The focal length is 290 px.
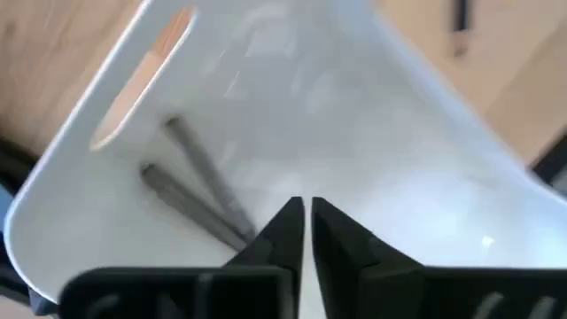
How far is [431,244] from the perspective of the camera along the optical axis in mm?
190

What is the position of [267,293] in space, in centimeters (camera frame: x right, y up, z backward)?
(-0.2, -1.6, -3.6)

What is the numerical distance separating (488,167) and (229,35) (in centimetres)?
17.2

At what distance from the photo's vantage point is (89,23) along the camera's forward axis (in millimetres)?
140

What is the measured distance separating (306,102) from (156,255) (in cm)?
12.3

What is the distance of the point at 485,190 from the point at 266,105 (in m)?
0.149

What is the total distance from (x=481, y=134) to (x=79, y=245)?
0.234 meters

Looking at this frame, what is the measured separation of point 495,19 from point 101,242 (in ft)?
0.806

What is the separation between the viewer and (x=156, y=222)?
0.551 ft

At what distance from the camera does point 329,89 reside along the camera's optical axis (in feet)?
0.515

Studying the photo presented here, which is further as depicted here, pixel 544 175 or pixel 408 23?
pixel 544 175

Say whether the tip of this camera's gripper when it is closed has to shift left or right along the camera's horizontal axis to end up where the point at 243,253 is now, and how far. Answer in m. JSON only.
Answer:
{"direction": "left", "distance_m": 0.020}

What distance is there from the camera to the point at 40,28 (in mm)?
139

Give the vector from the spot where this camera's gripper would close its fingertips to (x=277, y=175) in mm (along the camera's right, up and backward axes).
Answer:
(-15, 11, -58)

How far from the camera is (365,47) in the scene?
0.153 meters

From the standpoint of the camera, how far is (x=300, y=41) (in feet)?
0.490

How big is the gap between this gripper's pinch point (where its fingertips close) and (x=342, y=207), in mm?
73

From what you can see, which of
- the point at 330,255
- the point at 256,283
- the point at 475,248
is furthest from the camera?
the point at 475,248

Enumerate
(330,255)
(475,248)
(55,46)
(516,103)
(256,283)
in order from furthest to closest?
(475,248) > (516,103) > (55,46) > (330,255) > (256,283)

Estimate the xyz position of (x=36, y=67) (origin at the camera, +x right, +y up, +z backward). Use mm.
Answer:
(-125, 47, -143)

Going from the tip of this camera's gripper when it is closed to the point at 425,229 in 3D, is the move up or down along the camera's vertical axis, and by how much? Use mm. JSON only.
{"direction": "down", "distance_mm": 25}

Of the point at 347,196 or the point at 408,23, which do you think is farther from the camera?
the point at 347,196

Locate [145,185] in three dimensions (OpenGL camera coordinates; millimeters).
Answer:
(-81, -14, -165)

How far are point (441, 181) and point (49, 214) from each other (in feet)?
0.720

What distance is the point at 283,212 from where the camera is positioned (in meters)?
0.090

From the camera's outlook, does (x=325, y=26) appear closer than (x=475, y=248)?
Yes

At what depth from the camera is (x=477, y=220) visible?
18.8 centimetres
